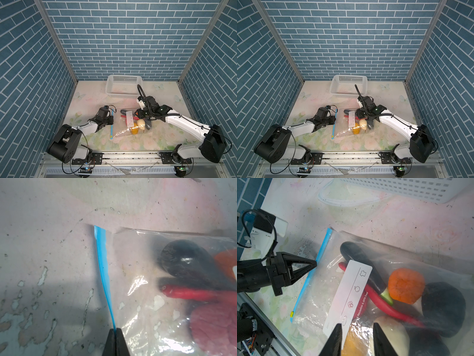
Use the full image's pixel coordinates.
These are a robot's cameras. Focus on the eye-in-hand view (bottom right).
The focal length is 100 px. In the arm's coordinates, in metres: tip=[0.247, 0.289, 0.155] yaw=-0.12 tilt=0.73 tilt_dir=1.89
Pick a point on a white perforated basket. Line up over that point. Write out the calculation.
White perforated basket: pixel (411, 187)
Where the gripper would land: (377, 306)
Offset right in the picture ≈ 0.082 m
Offset up in the picture ≈ 0.221 m
Picture right, in the arm's axes = (cos(yaw), sin(yaw)) = (cos(-0.12), sin(-0.12)) = (0.993, -0.120)
Picture up, in the arm's axes = (-sin(yaw), cos(yaw)) = (0.120, 0.993)
Move = offset right × picture right + offset up × picture up = 0.082 × (0.993, -0.120) + 0.221 × (0.120, 0.993) = (0.108, 0.210) m
Goal = tip + move = (0.247, 0.289) + (0.108, 0.210) = (0.355, 0.499) m
Distance to move = √(0.108² + 0.210²) = 0.236 m
Lined up already (within 0.02 m)? 0.236 ≥ 0.02, so no
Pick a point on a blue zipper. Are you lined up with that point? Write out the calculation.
Blue zipper: pixel (310, 276)
Where the gripper would land: (377, 306)
Offset right in the picture ≈ -0.187 m
Offset up in the picture ≈ 0.071 m
Picture right, in the arm's axes = (cos(yaw), sin(yaw)) = (cos(-0.12), sin(-0.12)) = (0.993, -0.120)
Picture up, in the arm's axes = (-sin(yaw), cos(yaw)) = (0.120, 0.993)
Move = offset right × picture right + offset up × picture up = -0.187 × (0.993, -0.120) + 0.071 × (0.120, 0.993) = (-0.177, 0.093) m
Goal = tip + move = (0.247, 0.289) + (-0.177, 0.093) = (0.070, 0.382) m
Distance to move = √((-0.177)² + 0.093²) = 0.200 m
Lined up (within 0.02 m)? 0.200 ≥ 0.02, so no
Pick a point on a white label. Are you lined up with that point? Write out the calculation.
White label: pixel (350, 295)
Where the gripper would land: (377, 306)
Offset right in the picture ≈ -0.035 m
Offset up in the picture ≈ 0.025 m
Picture right, in the arm's axes = (cos(yaw), sin(yaw)) = (cos(-0.12), sin(-0.12)) = (0.993, -0.120)
Picture up, in the arm's axes = (-sin(yaw), cos(yaw)) = (0.120, 0.993)
Move = offset right × picture right + offset up × picture up = -0.035 × (0.993, -0.120) + 0.025 × (0.120, 0.993) = (-0.032, 0.029) m
Goal = tip + move = (0.247, 0.289) + (-0.032, 0.029) = (0.215, 0.318) m
Distance to move = √((-0.032)² + 0.029²) = 0.043 m
Lined up (within 0.02 m)? 0.043 ≥ 0.02, so no
